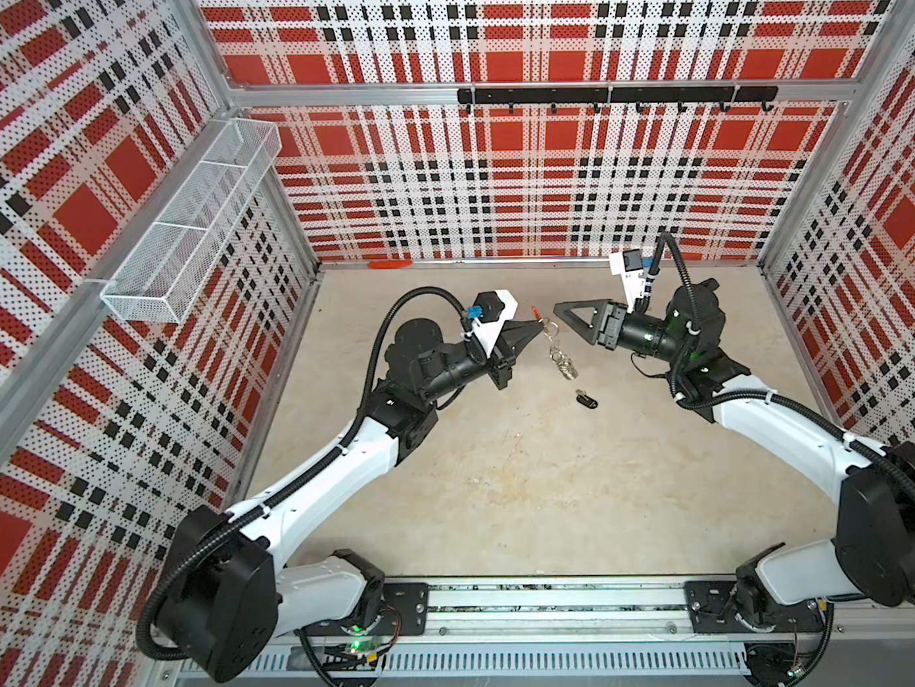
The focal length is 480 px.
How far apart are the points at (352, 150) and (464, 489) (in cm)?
74.2
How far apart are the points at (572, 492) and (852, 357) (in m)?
0.630
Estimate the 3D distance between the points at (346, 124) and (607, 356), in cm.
73.7
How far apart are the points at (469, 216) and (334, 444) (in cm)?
78.1
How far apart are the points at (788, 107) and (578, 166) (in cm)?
43.4
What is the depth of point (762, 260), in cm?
125.9
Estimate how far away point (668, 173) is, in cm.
110.5
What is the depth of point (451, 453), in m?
0.922
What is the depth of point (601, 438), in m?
0.941
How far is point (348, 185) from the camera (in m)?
1.113
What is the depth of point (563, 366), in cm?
73.9
